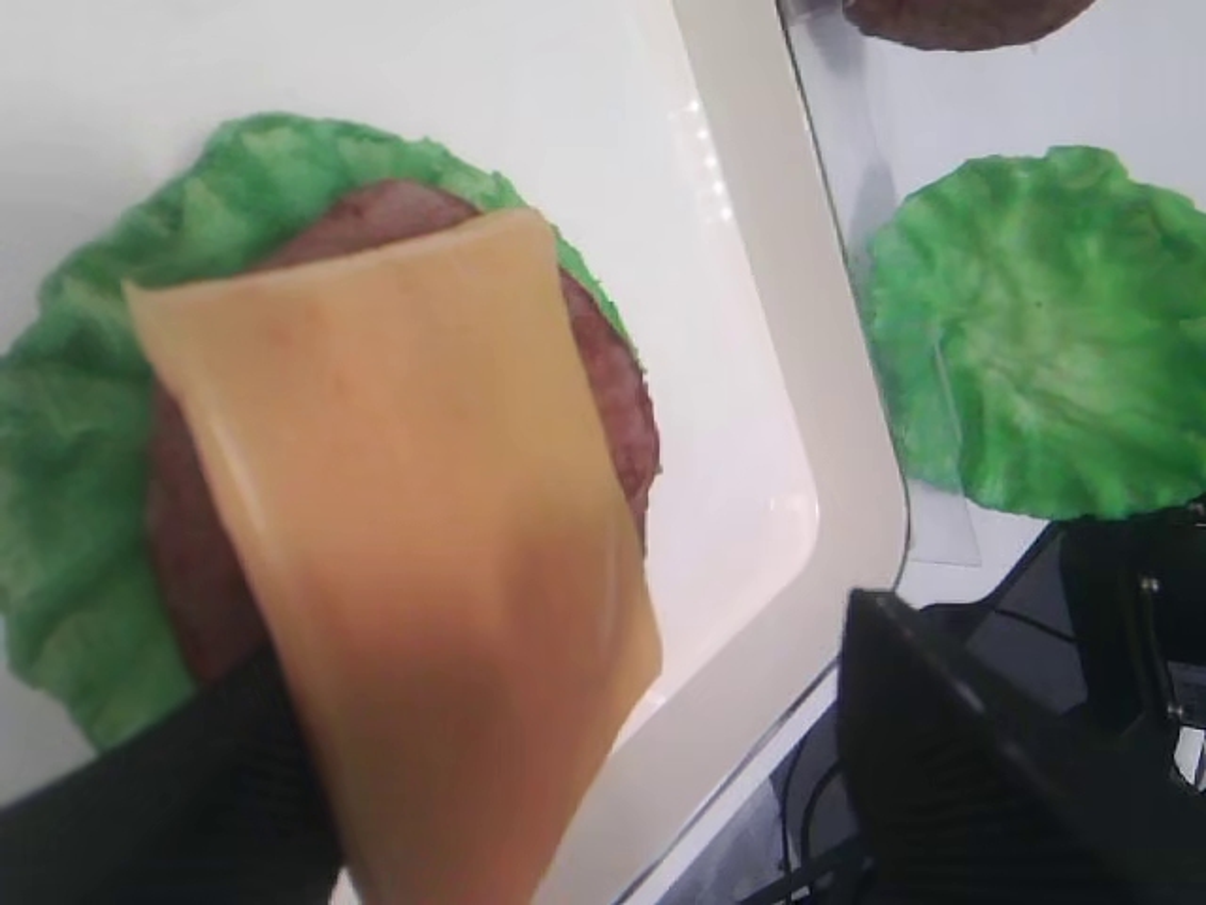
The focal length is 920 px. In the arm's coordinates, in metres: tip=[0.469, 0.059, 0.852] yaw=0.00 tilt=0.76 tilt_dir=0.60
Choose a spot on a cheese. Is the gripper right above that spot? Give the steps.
Cheese: at (396, 510)
Where the gripper would land: (564, 611)
Offset right in the image ≈ -0.028 m
Offset up in the image ≈ 0.016 m
Image right, in the arm's axes = (cos(yaw), sin(yaw)) = (cos(0.00), sin(0.00)) = (1.000, 0.000)
Image up, in the arm's axes = (-sin(yaw), cos(yaw)) = (0.000, 1.000)
Move = offset right × image right + offset up × image up = -0.028 × (1.000, 0.000) + 0.016 × (0.000, 1.000) = (-0.028, 0.016) m
New position = tip + move = (0.469, 0.059) + (-0.028, 0.016) = (0.441, 0.075) m
Distance to move = √((-0.028)² + 0.016²) = 0.032 m
Lined up (within 0.02 m)? 0.032 ≥ 0.02, so no
